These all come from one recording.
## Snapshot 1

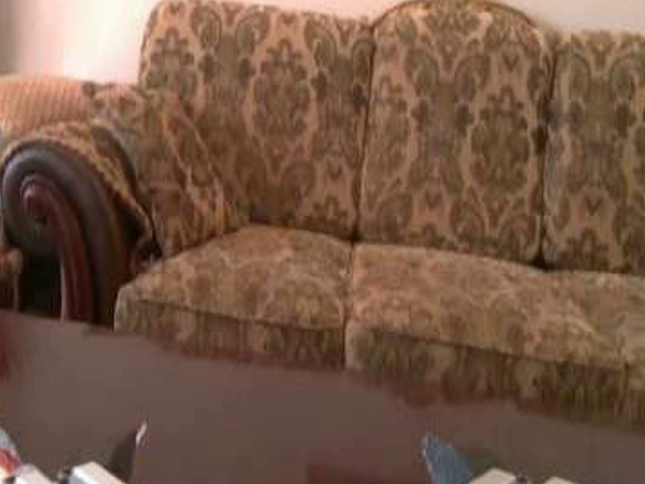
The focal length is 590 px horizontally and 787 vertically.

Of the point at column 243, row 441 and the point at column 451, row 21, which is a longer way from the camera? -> the point at column 451, row 21
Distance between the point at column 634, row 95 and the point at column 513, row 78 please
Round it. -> 33 cm
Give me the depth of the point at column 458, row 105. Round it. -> 188 cm
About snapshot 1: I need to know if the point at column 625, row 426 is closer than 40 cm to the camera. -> no
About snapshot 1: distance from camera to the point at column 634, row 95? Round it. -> 183 cm
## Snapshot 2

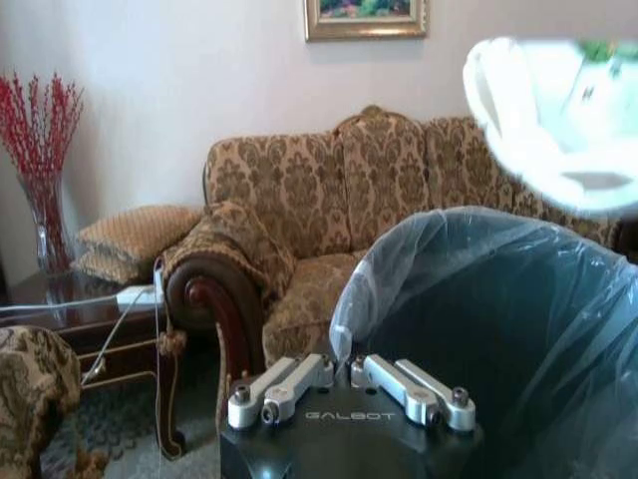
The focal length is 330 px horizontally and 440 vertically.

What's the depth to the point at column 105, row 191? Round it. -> 187 cm
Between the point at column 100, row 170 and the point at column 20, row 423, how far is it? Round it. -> 153 cm
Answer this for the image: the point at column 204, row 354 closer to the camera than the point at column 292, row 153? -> yes
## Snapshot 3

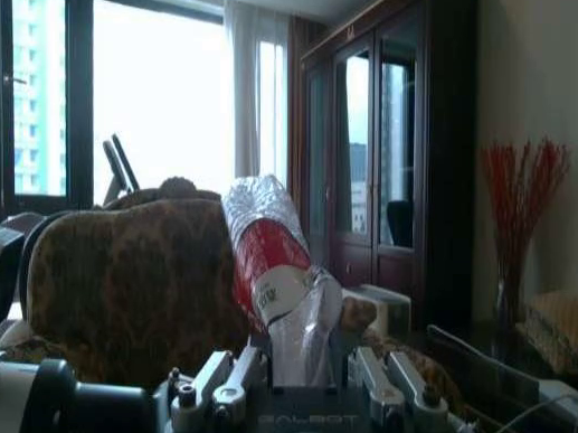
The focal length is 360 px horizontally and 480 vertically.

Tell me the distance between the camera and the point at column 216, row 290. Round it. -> 134 cm
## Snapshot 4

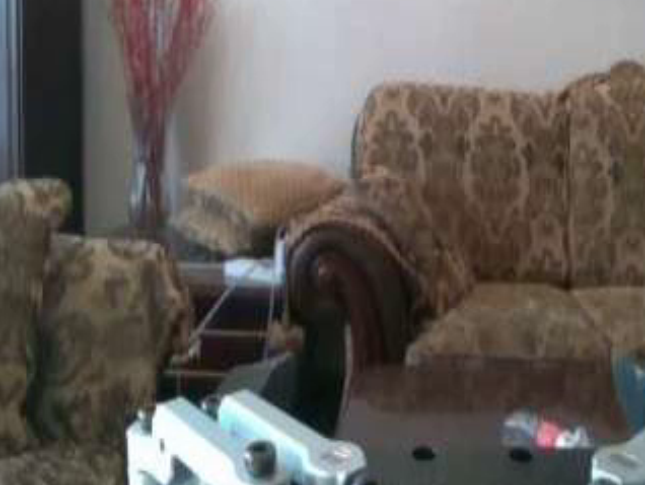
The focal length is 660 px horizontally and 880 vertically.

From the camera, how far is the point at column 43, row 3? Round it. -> 256 cm
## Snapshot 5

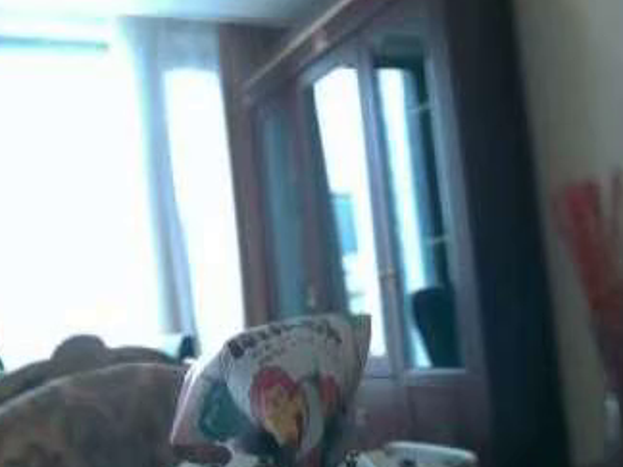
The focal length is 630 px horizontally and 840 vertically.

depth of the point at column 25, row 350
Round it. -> 301 cm
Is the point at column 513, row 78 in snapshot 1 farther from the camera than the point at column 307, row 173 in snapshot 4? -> no
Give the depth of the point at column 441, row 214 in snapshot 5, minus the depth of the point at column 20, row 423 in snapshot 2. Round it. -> 191 cm
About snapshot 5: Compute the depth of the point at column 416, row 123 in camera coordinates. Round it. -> 260 cm
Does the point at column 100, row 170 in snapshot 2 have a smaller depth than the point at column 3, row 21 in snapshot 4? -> yes
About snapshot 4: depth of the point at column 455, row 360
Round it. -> 171 cm
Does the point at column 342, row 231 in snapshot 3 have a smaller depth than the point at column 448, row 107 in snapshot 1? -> no
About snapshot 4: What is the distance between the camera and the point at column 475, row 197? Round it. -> 230 cm
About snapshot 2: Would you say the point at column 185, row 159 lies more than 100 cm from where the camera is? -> yes
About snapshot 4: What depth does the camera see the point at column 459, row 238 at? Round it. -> 230 cm
